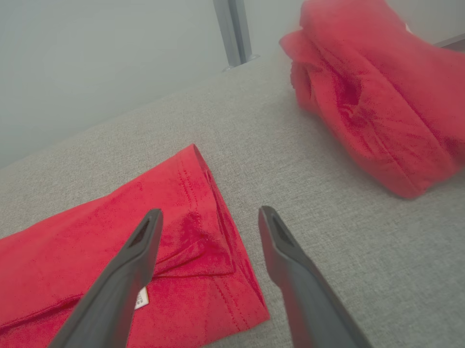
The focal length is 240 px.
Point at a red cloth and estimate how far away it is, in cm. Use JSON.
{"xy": [413, 100], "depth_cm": 12.8}
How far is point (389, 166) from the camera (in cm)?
13.6
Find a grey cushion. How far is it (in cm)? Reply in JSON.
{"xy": [415, 257], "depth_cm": 12.9}
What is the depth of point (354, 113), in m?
0.141
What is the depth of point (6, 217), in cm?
25.7
